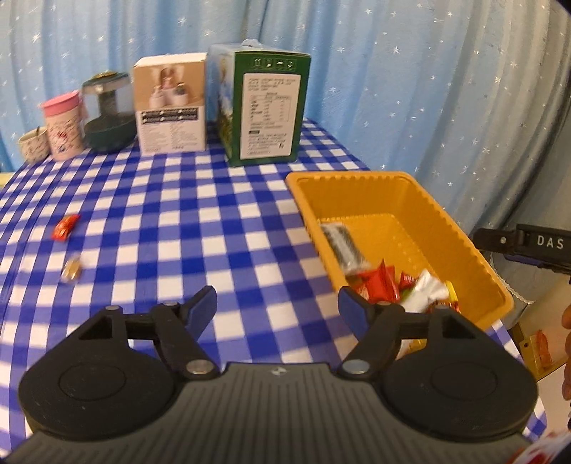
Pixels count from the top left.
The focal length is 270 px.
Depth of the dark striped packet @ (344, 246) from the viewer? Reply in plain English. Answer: 31.0 centimeters, roughly.
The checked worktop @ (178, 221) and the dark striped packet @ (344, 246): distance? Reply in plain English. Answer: Roughly 21.5 centimeters in a straight line.
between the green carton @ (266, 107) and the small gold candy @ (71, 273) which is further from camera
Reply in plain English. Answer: The green carton is further away.
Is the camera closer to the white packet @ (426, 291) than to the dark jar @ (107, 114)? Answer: yes
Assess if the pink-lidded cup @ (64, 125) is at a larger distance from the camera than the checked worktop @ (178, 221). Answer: yes
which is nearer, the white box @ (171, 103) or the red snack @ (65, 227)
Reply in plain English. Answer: The red snack, it seems.
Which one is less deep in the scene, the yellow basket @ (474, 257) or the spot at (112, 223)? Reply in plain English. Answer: It looks like the yellow basket @ (474, 257) is nearer.
